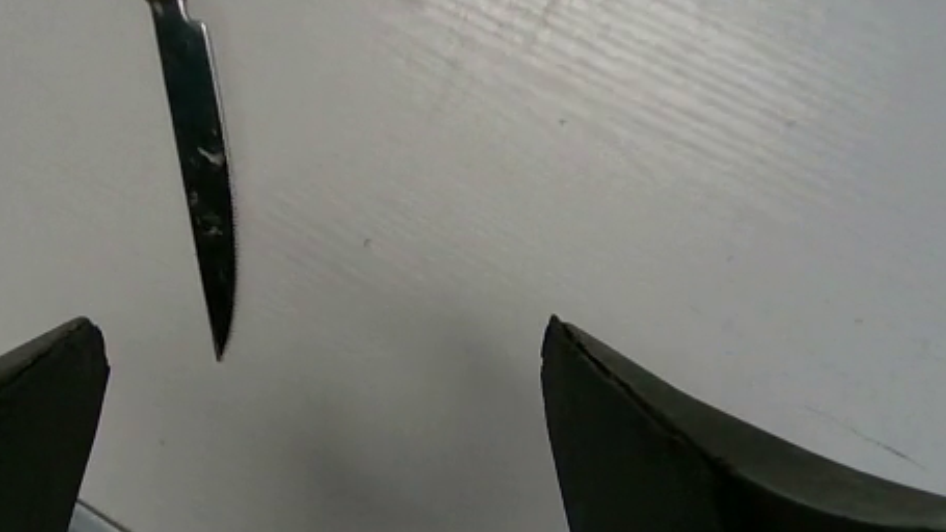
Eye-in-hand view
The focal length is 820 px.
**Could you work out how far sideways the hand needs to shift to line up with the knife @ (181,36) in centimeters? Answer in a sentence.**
It comes to 5.2 cm to the left.

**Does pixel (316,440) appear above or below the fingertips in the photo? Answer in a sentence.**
Pixel (316,440) appears below the fingertips in the photo.

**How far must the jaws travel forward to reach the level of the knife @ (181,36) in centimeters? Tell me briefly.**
Roughly 14.3 cm ahead of the tips.

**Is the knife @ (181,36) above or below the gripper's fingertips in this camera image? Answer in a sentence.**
The knife @ (181,36) appears above the gripper's fingertips in the camera image.

